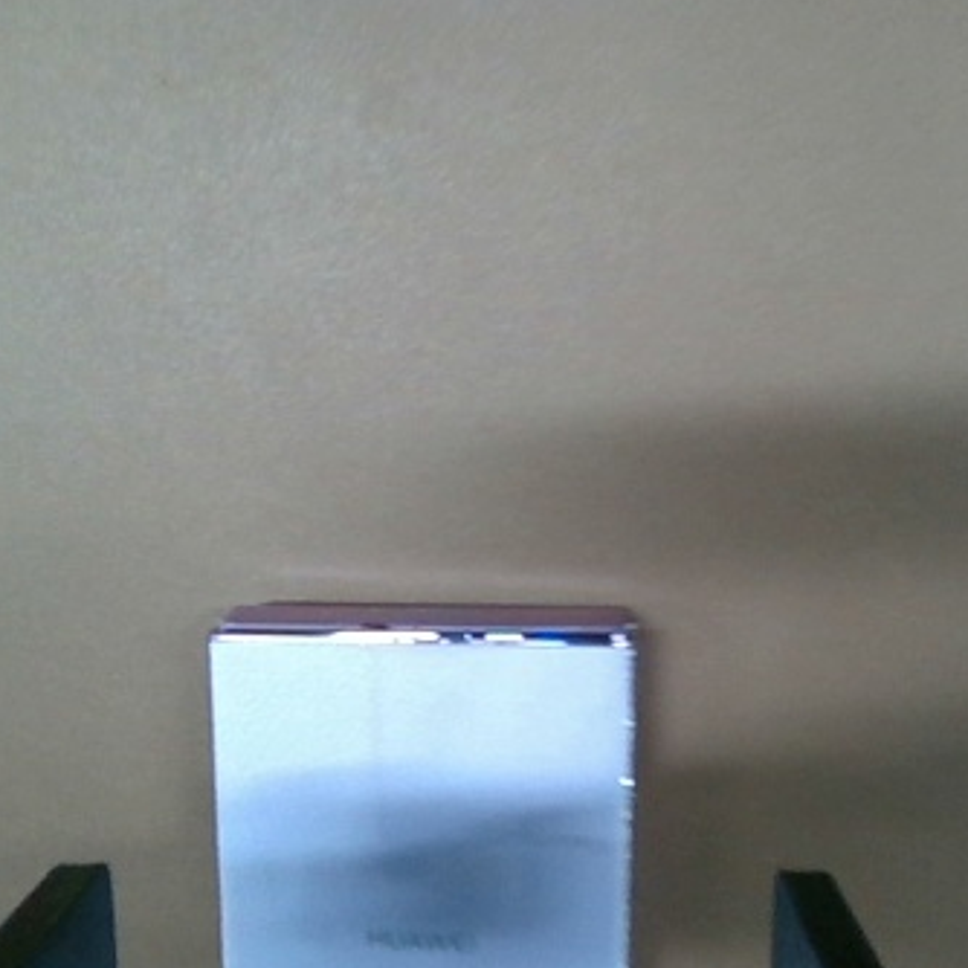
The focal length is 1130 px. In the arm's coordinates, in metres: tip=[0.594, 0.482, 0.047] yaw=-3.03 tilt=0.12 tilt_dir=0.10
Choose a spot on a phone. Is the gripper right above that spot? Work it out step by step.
Phone: at (424, 850)
Going straight down, the gripper lands at: (487, 810)
Gap right in the image ≈ -0.012 m
Gap up in the image ≈ -0.008 m
Image right, in the arm's axes = (cos(yaw), sin(yaw)) = (cos(-3.03), sin(-3.03)) = (-0.994, -0.111)
Image up, in the arm's axes = (-sin(yaw), cos(yaw)) = (0.111, -0.994)
Move = gap right × image right + gap up × image up = -0.012 × (-0.994, -0.111) + (-0.008) × (0.111, -0.994) = (0.011, 0.009) m
Goal = tip + move = (0.594, 0.482) + (0.011, 0.009) = (0.605, 0.491) m
Distance to move = √(0.011² + 0.009²) = 0.014 m
Lined up (within 0.02 m)? 0.014 < 0.02, so yes
